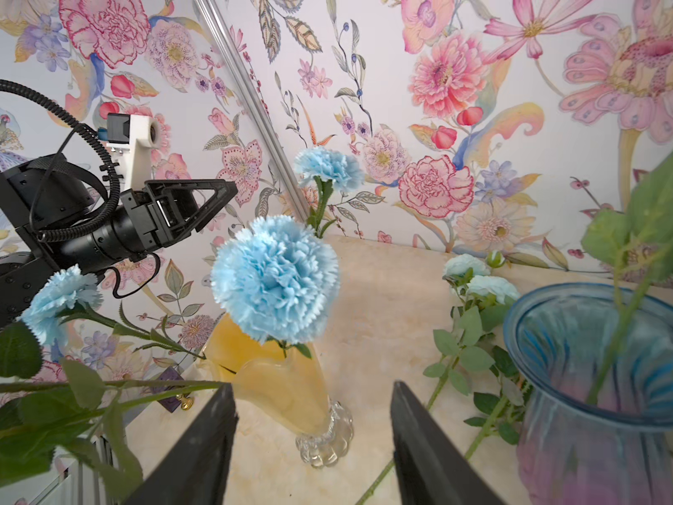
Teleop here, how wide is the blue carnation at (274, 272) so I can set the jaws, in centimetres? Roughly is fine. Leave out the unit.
8

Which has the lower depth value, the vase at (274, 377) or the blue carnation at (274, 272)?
blue carnation

